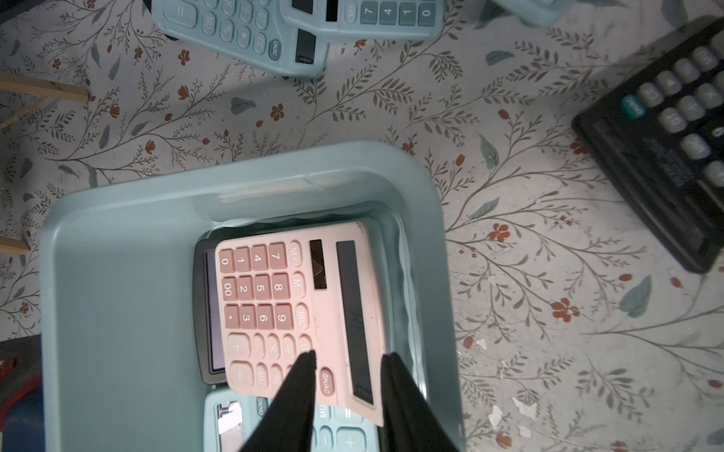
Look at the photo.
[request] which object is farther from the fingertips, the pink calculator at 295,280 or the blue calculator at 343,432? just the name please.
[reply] the blue calculator
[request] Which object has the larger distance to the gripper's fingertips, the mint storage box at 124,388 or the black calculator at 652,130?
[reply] the black calculator
